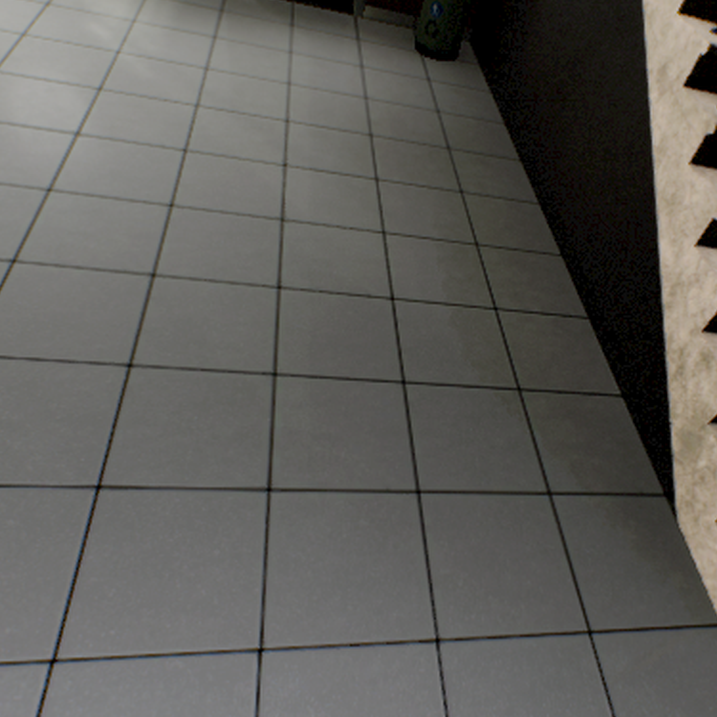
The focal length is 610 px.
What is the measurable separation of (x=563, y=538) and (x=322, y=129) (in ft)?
9.11

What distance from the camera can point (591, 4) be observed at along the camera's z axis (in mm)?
3344

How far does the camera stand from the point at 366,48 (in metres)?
4.73

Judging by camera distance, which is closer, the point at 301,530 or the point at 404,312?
the point at 301,530

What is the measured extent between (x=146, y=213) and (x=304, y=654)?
2.07 metres

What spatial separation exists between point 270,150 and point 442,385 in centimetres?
181

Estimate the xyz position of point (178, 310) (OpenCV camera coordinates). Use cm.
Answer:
(-69, -19, 253)

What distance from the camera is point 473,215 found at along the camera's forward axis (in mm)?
3391

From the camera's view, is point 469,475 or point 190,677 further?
point 469,475

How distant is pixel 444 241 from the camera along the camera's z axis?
316 cm

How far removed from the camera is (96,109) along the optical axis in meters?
3.44

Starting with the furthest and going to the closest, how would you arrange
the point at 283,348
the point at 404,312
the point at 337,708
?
the point at 404,312
the point at 283,348
the point at 337,708

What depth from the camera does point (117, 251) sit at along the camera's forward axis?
8.88 ft

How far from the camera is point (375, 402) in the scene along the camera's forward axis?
2.35m

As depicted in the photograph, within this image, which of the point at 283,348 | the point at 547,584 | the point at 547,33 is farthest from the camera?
the point at 547,33

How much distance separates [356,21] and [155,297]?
11.9 feet

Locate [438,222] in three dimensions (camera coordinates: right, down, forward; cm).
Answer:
(45, -73, 328)

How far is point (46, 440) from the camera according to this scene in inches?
80.7

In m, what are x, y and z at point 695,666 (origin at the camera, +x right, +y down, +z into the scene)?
(1.07, 0.98, 1.80)

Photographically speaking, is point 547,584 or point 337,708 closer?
point 337,708

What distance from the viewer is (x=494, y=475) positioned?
220 cm

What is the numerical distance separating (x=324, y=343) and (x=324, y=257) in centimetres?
56

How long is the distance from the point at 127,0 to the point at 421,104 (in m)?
2.13
